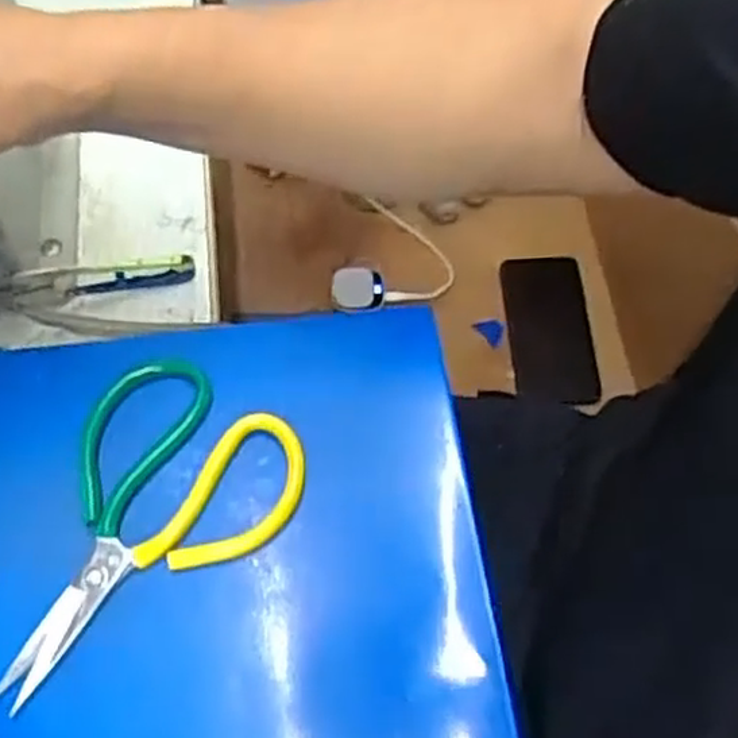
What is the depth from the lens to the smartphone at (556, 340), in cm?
96.6
